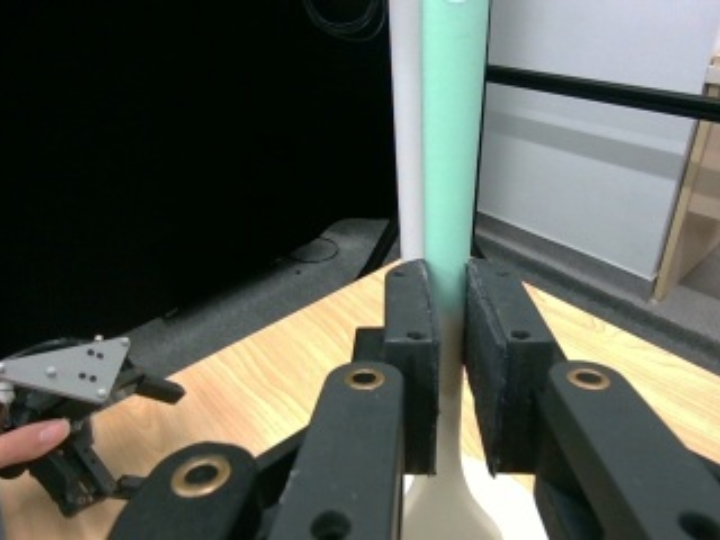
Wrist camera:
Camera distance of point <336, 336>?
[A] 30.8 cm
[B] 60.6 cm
[B]
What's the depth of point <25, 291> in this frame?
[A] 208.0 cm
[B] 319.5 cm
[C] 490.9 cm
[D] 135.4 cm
[D]
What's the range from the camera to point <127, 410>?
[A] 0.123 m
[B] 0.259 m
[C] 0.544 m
[C]
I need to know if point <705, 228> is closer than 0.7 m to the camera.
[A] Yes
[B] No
[B]
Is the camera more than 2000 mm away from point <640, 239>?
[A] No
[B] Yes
[A]
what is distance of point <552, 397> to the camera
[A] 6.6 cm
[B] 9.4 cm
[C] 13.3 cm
[A]
